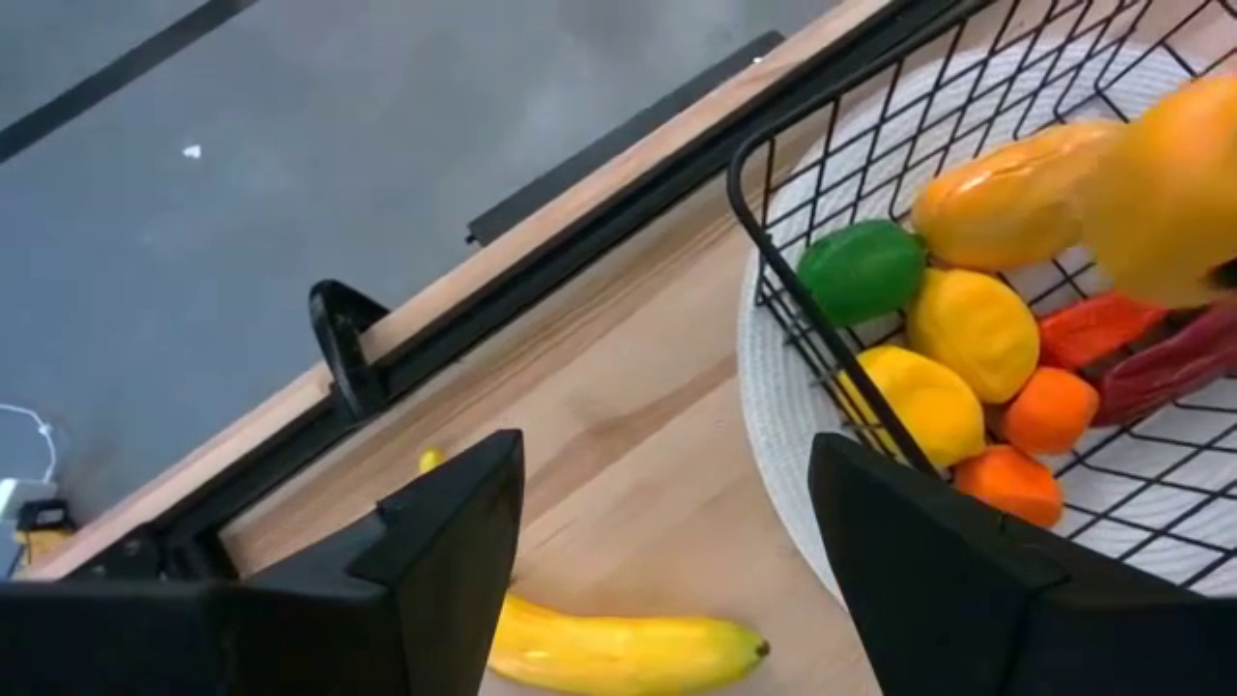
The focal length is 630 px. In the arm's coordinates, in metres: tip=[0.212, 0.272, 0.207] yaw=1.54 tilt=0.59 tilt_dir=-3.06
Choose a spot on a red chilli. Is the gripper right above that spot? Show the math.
Red chilli: pixel (1096, 329)
Going straight down, the gripper lands at: (674, 493)
Error right in the image ≈ 0.205 m
Error up in the image ≈ 0.075 m
Image right, in the arm's axes = (cos(yaw), sin(yaw)) = (cos(1.54), sin(1.54)) = (0.031, 1.000)
Image up, in the arm's axes = (-sin(yaw), cos(yaw)) = (-1.000, 0.031)
Move = error right · image right + error up · image up = 0.205 · (0.031, 1.000) + 0.075 · (-1.000, 0.031) = (-0.069, 0.207) m
Goal = tip + move = (0.212, 0.272) + (-0.069, 0.207) = (0.143, 0.479) m
Length of the move = √((-0.069)² + 0.207²) = 0.218 m
Lined up (within 0.02 m)? 0.218 ≥ 0.02, so no
